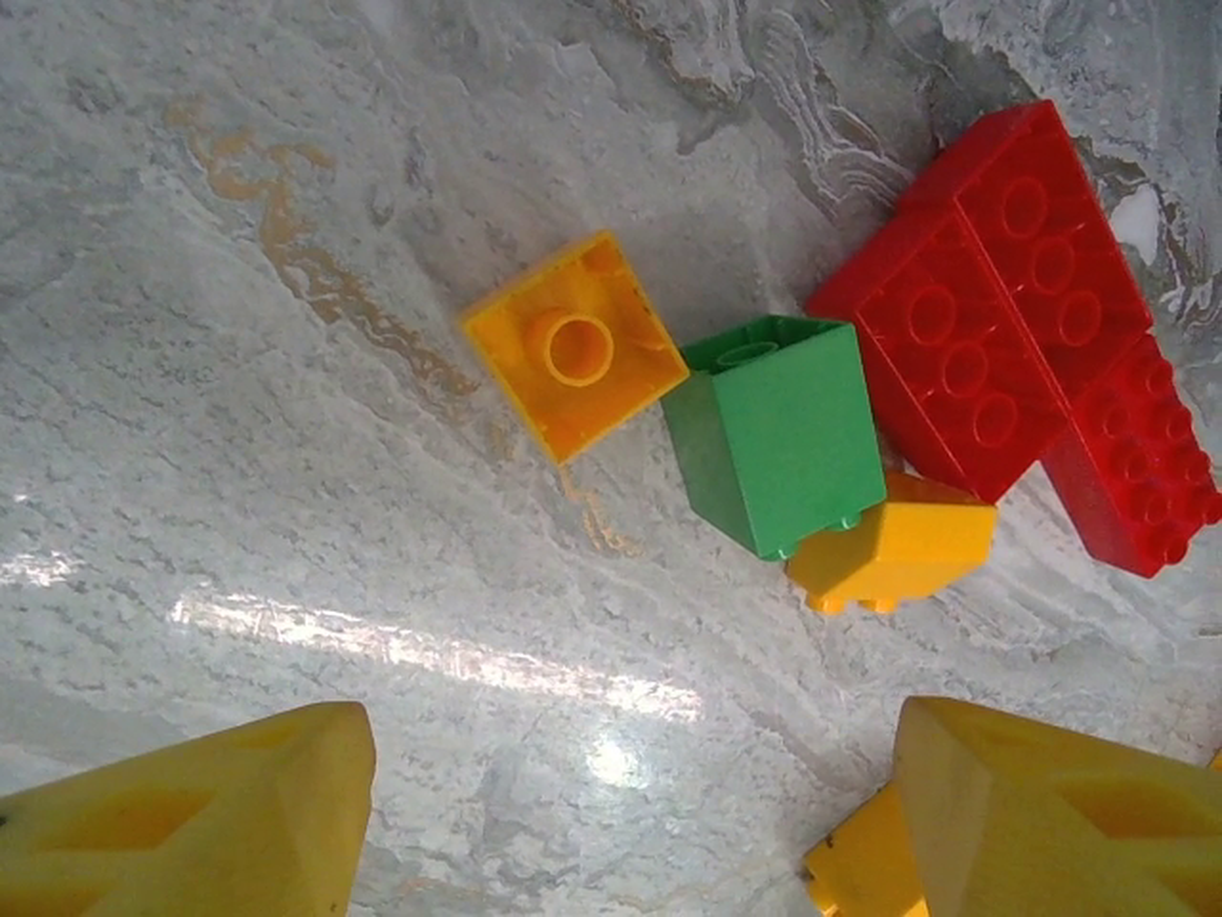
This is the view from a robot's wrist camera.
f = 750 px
Does the small green studded plastic brick at (770, 421) stretch wider than 0.1 m?
Answer:
No.
What gripper opening do I need for the yellow plastic brick at (569, 335) (metres)? A rough figure will do.
Answer:
~0.03 m.
What's the length of the vector from the small green studded plastic brick at (770, 421) to the yellow plastic brick at (569, 335) (metres)? A rough figure will do.
Answer:
~0.04 m.
How far does the small green studded plastic brick at (770, 421) lie from the point of view of this shot (metres)? A rough figure will do.
Answer:
~0.14 m.
